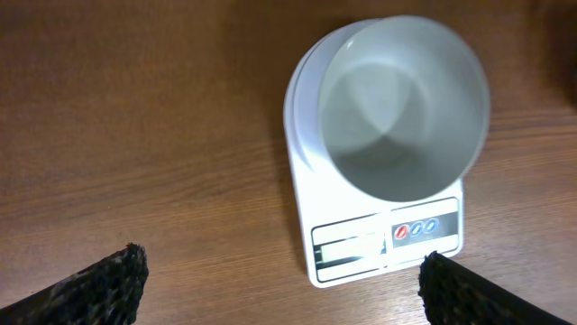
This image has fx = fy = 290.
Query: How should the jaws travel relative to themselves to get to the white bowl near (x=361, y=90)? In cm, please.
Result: right: 5.6, up: 2.2 and forward: 16.0
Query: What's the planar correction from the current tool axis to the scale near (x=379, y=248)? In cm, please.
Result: right: 8.3 and down: 11.6
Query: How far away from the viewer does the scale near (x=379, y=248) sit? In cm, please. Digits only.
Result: 26.7
